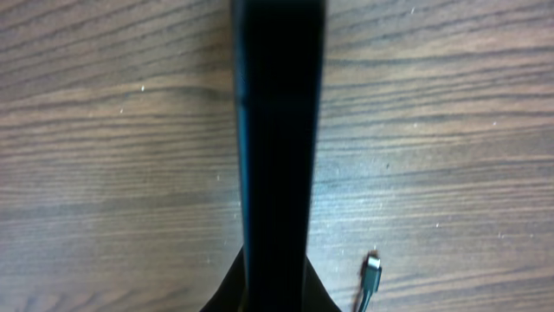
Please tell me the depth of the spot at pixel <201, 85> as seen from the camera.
0.144 metres
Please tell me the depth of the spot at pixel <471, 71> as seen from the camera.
0.135 metres
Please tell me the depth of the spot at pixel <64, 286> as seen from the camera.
0.234 metres
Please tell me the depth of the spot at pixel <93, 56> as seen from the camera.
0.140 metres
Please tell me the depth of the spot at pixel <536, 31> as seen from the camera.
0.125 metres
